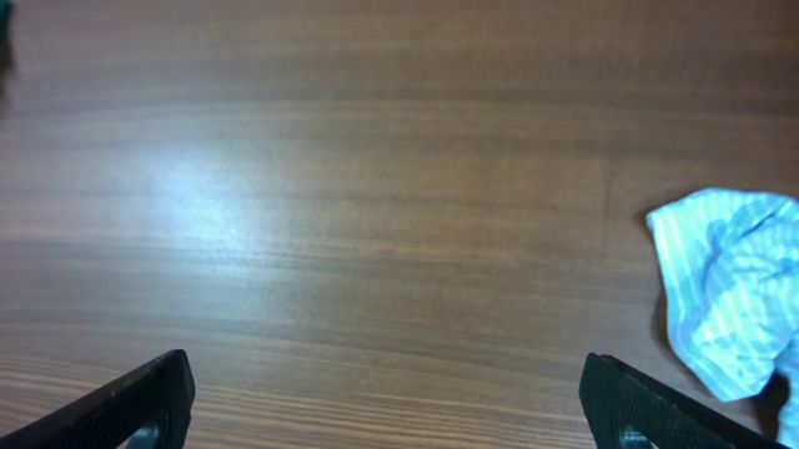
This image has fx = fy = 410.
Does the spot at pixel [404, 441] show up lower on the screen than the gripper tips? Yes
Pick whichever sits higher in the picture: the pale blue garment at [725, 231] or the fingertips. The pale blue garment at [725, 231]
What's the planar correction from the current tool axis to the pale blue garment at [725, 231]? Right by 259 millimeters and down by 66 millimeters
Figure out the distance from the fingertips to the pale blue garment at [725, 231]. Roughly 343 millimeters
